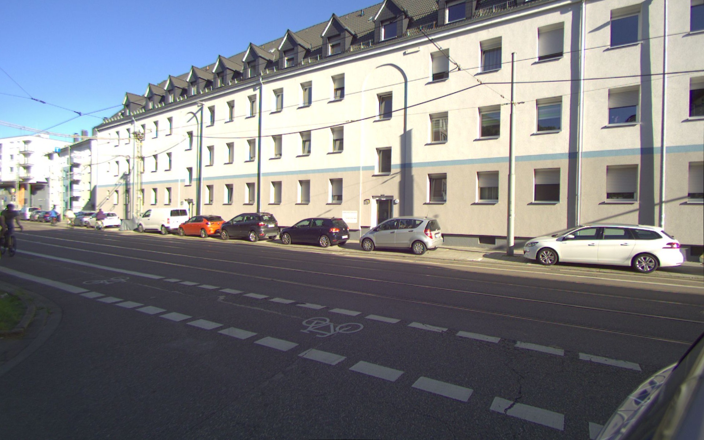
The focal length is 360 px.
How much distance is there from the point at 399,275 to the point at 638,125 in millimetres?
12499

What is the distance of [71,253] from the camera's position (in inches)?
522

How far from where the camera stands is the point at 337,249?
1768cm

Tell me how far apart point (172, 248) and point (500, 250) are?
14.1 m

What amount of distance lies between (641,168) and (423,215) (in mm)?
8740

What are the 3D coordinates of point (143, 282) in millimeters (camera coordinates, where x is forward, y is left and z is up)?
(8128, 4554, -1424)

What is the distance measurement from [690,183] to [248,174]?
79.1 ft

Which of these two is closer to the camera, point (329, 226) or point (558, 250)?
point (558, 250)

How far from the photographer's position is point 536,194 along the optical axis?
1663cm

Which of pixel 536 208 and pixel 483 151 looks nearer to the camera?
pixel 536 208

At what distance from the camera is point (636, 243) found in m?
11.6

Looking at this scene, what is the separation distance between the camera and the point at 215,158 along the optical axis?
29.1 m

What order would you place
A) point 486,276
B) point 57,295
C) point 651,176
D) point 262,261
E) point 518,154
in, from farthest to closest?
point 518,154 > point 651,176 > point 262,261 > point 486,276 > point 57,295

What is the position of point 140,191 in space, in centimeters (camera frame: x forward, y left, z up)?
(3667, 2082, 238)

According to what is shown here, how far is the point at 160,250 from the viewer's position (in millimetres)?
14332

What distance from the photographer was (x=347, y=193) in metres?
21.9

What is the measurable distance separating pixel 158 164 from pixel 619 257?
3523cm

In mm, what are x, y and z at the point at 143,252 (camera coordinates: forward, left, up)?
(13654, 7629, -1332)

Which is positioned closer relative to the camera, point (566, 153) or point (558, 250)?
point (558, 250)

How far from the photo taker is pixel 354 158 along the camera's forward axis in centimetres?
2167

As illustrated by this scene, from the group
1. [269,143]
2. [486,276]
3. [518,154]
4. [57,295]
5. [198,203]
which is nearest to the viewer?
[57,295]

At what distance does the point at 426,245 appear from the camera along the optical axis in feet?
50.9

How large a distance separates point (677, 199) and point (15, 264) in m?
22.6
